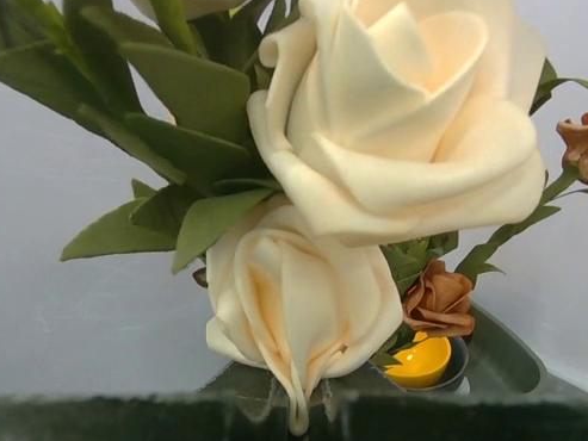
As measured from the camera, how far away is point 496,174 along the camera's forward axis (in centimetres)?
7.8

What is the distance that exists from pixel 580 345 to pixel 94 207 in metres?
0.622

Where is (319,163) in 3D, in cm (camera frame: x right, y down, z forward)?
(0.4, -1.0, 8.1)

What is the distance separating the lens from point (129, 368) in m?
0.586

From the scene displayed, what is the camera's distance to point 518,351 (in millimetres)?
572

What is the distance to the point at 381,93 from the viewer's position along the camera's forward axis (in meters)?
0.076

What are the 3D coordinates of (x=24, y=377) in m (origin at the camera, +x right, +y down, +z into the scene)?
(-0.296, 0.172, 0.509)

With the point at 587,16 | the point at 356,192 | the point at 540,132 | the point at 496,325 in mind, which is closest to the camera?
the point at 356,192

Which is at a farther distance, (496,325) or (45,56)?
(496,325)

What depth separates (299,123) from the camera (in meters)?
0.084

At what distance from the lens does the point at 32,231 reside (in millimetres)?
478

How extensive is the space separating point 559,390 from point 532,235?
20.4 centimetres

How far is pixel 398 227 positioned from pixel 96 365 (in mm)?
568

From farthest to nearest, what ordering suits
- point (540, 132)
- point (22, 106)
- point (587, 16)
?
point (540, 132) → point (587, 16) → point (22, 106)

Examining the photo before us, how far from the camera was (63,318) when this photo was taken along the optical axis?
0.520m

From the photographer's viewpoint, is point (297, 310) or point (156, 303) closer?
point (297, 310)

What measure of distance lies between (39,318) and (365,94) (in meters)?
0.529

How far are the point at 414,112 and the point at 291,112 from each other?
0.022 meters

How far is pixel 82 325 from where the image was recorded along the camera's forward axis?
53.5 cm

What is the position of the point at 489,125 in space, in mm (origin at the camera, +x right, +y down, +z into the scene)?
(34, -16, 80)

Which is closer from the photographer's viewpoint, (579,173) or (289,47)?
(289,47)

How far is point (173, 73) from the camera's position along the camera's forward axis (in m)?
0.085

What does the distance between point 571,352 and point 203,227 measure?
659mm
